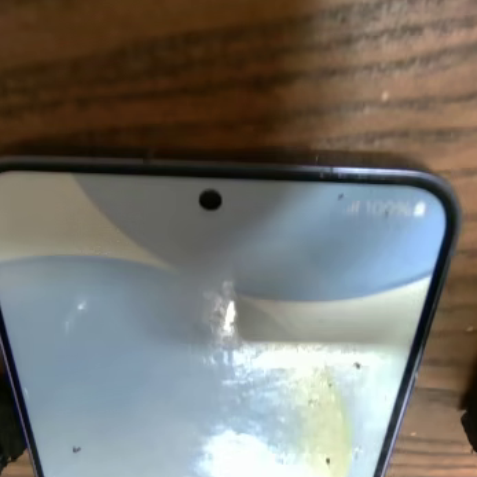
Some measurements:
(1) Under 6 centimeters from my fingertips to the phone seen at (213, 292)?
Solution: Yes
